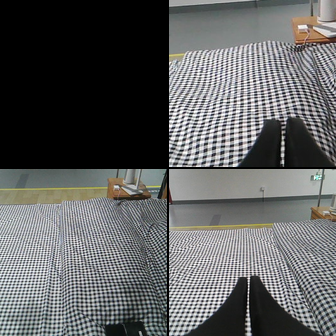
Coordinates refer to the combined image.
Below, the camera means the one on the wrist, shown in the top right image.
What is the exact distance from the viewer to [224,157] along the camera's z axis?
2.404ft

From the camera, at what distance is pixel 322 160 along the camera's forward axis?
8.8 cm

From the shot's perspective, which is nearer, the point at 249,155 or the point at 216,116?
the point at 249,155

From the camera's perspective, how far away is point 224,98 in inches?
39.63

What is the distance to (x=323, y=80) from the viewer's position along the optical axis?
42.82 inches

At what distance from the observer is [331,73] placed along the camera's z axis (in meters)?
1.110

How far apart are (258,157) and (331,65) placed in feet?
3.699

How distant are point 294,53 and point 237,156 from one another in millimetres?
688

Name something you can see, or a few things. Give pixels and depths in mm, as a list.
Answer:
- white cylinder [328,6]: 1832 mm
- sheet [237,86]: 1059 mm
- small reddish-brown bedside table [301,22]: 1950 mm

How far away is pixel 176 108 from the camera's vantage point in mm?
990

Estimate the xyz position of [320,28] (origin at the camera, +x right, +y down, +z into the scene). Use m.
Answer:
(0.392, -0.313, 1.759)

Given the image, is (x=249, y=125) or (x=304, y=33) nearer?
(x=249, y=125)

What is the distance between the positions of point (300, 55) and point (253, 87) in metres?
0.392

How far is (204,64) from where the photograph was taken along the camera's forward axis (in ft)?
4.268

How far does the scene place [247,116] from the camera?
866 millimetres

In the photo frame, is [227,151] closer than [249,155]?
No

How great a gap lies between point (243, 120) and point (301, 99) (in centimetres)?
18.2

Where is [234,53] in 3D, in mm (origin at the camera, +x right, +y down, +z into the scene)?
(-73, -127, 1336)
